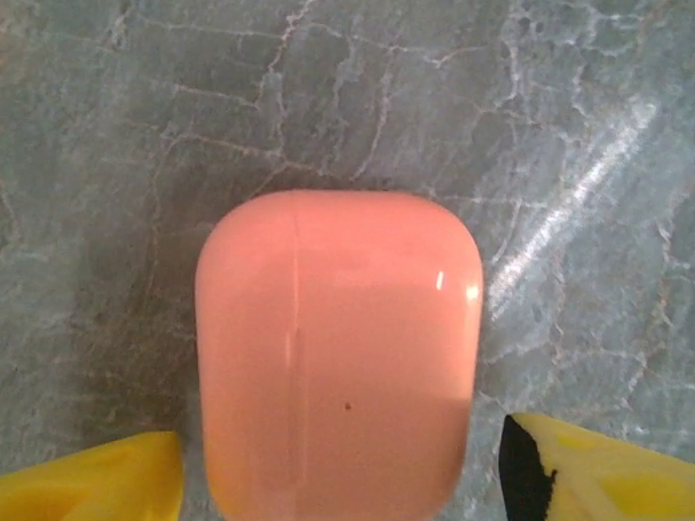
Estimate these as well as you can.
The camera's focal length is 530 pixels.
Measured from the camera, the surface at (607, 341) is 10.7 centimetres away.
The vector from the surface at (310, 39) to the surface at (271, 488) has a length of 7.0 centimetres.
The range from the camera to the surface at (271, 488) is 8.1 centimetres.
In camera coordinates, the surface at (158, 420) has a depth of 9.7 centimetres.
